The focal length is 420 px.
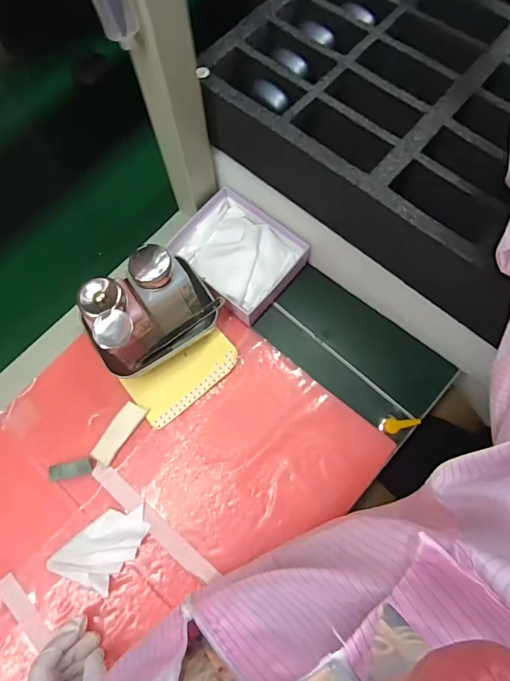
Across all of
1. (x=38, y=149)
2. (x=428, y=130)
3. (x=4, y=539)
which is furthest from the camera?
(x=38, y=149)

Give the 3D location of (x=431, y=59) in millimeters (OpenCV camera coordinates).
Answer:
(170, -272, 409)

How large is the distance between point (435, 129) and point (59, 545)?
0.537 metres

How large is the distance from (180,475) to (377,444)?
0.211 m

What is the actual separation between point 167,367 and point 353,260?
24.5 centimetres

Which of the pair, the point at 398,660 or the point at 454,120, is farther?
the point at 454,120

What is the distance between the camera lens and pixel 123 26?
0.296 m

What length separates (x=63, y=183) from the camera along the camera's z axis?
0.793 metres

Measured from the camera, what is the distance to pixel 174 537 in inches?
16.58

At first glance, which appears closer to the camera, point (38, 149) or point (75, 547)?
point (75, 547)

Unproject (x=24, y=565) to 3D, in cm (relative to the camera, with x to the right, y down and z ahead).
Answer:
(-23.3, 22.7, 41.3)

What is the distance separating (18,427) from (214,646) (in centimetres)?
31.6

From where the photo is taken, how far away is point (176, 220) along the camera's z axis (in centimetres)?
53.6

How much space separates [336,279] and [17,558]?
0.460 metres

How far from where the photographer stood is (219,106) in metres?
0.403

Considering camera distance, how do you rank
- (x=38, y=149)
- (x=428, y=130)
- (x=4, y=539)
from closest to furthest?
(x=428, y=130)
(x=4, y=539)
(x=38, y=149)

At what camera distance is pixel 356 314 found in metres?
0.513

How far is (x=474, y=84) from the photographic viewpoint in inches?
15.64

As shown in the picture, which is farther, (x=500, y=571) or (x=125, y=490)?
(x=125, y=490)

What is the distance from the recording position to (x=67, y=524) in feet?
1.385

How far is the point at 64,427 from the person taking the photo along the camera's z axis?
0.456m

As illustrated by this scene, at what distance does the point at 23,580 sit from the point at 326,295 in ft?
1.473

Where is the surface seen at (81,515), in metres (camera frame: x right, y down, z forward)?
(-0.180, 0.181, 0.426)
